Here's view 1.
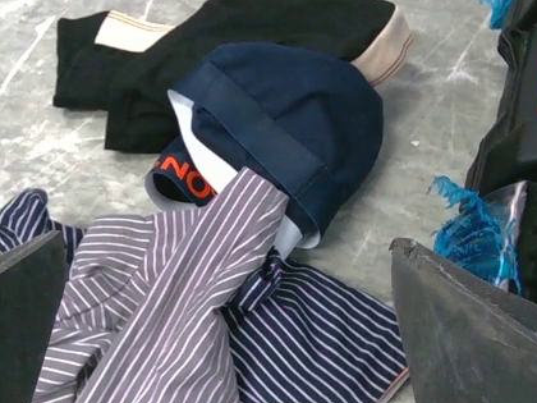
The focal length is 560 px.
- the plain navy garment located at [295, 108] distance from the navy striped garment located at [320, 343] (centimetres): 15.1
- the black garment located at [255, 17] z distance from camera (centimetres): 42.1
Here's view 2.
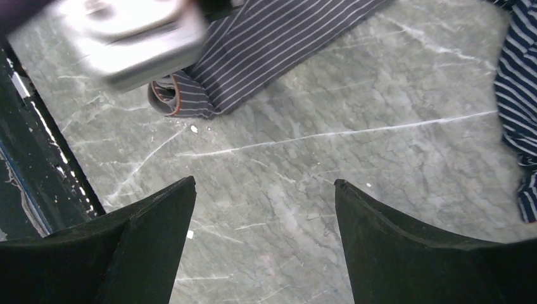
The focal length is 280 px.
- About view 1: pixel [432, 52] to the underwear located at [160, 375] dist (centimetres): 33.2
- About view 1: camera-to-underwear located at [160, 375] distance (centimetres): 31.8
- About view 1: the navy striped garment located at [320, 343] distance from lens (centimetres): 34.8
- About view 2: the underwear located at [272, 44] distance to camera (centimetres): 24.2
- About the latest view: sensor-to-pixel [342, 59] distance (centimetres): 24.1
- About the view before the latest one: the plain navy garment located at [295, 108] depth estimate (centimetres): 36.8
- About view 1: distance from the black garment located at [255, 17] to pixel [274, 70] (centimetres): 7.5
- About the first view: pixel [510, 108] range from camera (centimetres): 31.8
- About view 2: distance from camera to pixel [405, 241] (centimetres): 6.9
